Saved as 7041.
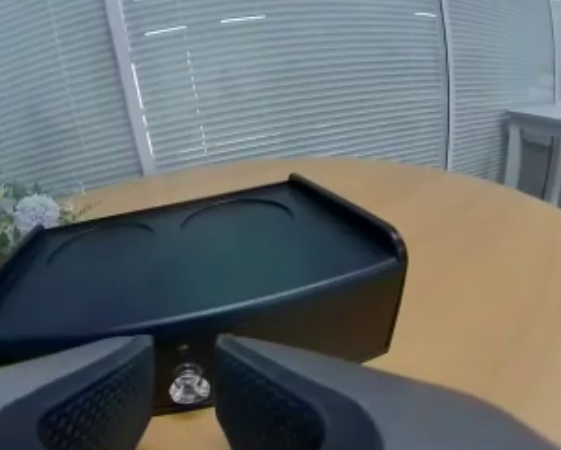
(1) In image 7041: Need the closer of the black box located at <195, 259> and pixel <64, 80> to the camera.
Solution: The black box located at <195, 259>.
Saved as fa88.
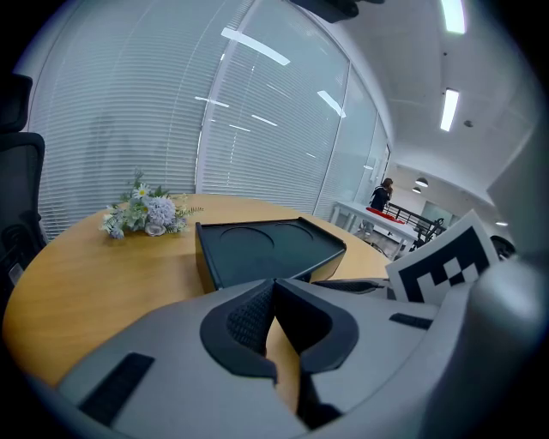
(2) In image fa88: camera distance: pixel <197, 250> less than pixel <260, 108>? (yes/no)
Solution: Yes.
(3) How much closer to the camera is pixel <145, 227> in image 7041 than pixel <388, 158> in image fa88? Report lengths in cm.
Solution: 244.7 cm.
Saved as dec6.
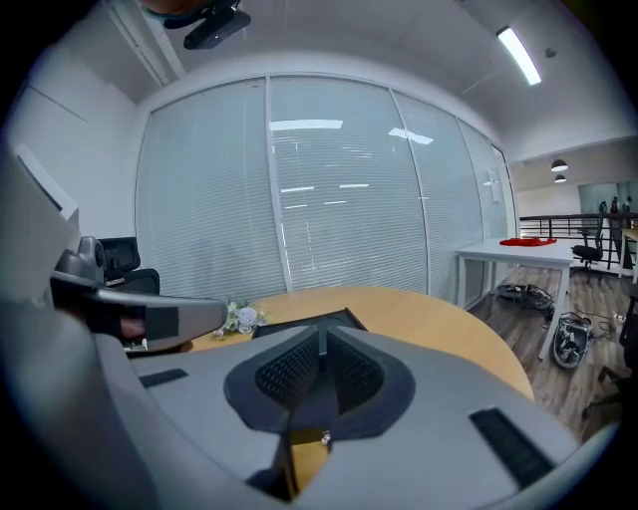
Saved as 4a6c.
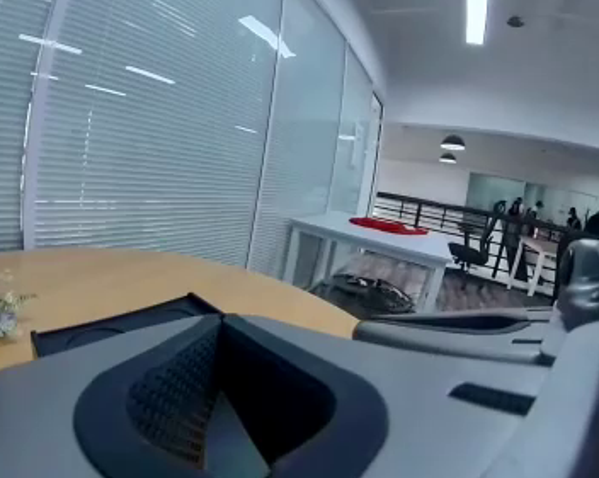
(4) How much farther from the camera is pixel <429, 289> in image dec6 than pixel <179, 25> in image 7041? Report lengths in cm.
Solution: 53.3 cm.
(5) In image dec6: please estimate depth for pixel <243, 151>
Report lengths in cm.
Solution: 76.7 cm.
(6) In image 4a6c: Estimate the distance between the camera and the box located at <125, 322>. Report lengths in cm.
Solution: 27.3 cm.
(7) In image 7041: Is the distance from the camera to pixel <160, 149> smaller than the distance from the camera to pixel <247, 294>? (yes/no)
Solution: No.
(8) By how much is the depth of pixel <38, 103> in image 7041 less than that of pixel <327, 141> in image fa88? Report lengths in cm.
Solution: 52.9 cm.
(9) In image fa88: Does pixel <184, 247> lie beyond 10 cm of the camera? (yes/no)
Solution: Yes.
